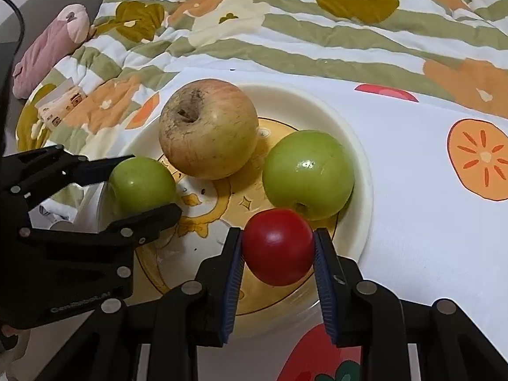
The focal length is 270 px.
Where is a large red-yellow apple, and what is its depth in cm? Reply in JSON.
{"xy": [208, 128], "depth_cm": 15.5}
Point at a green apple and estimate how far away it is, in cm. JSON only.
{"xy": [308, 173], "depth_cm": 14.3}
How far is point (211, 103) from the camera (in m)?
0.16
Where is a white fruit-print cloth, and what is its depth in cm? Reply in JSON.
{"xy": [451, 201], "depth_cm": 16.6}
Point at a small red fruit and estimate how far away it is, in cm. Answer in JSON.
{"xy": [277, 247], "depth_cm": 10.0}
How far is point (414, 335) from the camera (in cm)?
6.1
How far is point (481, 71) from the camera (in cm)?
44.4
